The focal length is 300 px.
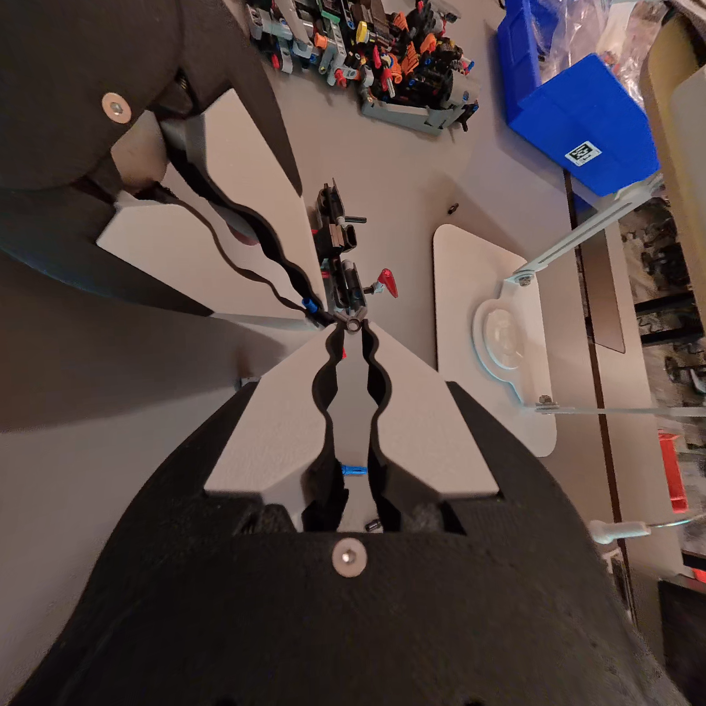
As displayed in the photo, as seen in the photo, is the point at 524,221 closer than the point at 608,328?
Yes

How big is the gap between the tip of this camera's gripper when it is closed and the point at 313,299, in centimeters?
2.4

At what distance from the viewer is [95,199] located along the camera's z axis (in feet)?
0.268

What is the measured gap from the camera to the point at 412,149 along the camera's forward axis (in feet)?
0.989

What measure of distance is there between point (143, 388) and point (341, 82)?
27.9 centimetres

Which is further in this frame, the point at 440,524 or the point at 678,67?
the point at 678,67

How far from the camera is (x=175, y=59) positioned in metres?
0.079

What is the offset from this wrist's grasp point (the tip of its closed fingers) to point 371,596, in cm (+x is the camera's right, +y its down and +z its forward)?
(0.2, 5.2, -10.7)

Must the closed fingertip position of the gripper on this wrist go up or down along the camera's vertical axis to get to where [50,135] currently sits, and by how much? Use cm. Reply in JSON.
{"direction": "up", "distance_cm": 3.6}

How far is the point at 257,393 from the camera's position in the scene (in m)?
0.089

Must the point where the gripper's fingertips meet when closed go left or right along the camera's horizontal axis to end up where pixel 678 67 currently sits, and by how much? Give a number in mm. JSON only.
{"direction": "right", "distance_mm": 188}

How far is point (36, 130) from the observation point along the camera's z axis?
6.8 centimetres

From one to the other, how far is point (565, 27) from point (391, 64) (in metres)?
0.287

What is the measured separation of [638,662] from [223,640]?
0.192ft

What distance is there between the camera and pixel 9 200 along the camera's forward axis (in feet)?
0.235

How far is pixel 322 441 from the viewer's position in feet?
0.244

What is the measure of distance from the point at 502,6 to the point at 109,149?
28.41 inches

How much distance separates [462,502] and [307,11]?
0.383 meters

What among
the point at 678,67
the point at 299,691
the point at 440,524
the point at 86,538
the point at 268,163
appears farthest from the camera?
the point at 678,67

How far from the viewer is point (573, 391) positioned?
359mm

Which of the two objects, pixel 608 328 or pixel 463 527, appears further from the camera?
pixel 608 328

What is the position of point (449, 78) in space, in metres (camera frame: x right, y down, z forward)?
(0.091, -0.260, 0.281)

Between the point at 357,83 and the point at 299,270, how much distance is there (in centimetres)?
26.0

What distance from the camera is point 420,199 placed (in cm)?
29.2

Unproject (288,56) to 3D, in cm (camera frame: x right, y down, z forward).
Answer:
(-5.1, -23.6, 23.5)

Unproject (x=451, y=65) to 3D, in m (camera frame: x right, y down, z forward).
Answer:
(0.098, -0.285, 0.294)

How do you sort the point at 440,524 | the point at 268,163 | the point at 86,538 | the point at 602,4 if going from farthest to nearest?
the point at 602,4 > the point at 86,538 > the point at 268,163 > the point at 440,524
